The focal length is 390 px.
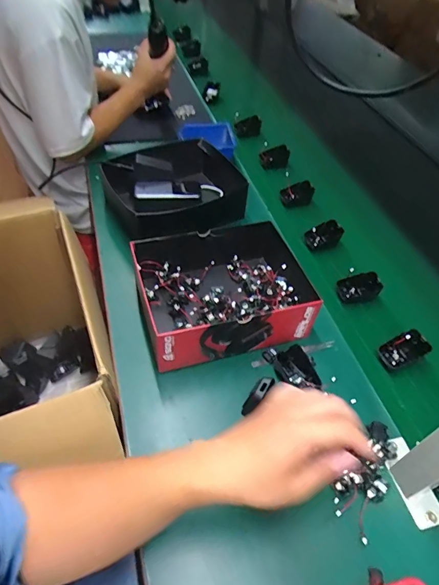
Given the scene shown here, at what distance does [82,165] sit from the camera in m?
0.844

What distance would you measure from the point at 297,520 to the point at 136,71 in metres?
0.909

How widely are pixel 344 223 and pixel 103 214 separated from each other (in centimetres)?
50.8

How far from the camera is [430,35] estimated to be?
66.95 inches

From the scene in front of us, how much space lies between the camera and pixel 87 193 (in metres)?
0.903

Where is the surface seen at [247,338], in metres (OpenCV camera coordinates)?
(0.040, 0.066, 0.564)

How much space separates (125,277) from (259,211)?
29.2 centimetres

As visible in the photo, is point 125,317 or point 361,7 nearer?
point 125,317

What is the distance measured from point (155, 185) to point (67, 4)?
1.219ft

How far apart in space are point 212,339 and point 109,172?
0.385 m

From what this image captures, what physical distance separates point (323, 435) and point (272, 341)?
247 mm

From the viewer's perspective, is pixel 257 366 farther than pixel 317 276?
No

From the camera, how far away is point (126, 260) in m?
0.664

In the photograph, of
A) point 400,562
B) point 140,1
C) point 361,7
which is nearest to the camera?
point 400,562

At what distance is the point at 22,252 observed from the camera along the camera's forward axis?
2.361 feet

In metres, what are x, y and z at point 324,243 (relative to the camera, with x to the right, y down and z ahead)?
(0.196, -0.092, 0.730)

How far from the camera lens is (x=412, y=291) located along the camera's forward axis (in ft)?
2.992

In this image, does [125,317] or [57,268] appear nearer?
[125,317]

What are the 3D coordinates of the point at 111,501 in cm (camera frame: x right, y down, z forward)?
(-9.8, 18.9, 35.6)

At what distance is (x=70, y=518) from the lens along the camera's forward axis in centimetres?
35.6

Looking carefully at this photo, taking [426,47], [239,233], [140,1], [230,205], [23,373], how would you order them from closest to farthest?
[239,233], [230,205], [23,373], [140,1], [426,47]

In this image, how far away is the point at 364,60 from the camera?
1329 mm

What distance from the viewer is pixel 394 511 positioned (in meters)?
0.455
